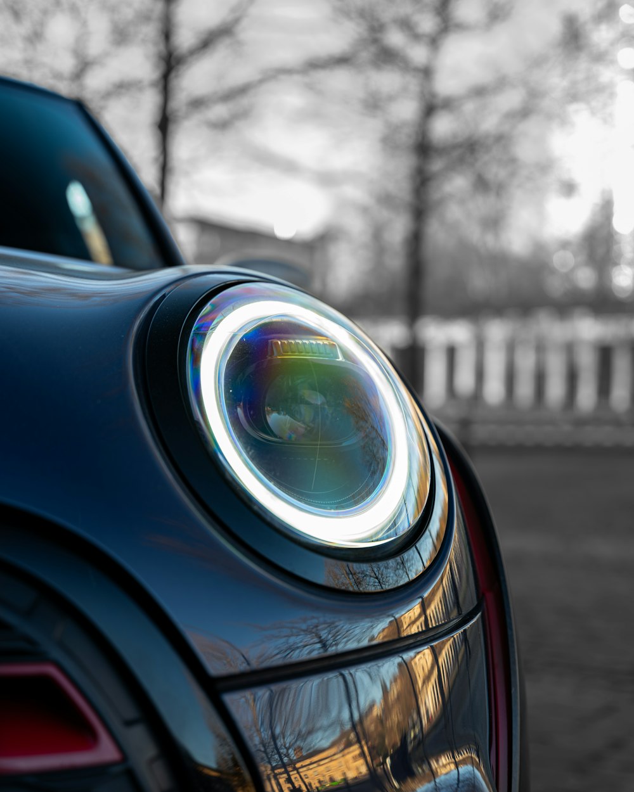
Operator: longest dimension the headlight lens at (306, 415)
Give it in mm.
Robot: 212
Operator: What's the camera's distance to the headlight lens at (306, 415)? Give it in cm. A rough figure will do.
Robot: 100
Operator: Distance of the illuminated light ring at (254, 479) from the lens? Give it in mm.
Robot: 948
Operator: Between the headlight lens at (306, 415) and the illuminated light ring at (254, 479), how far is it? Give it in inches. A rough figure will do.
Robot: 3
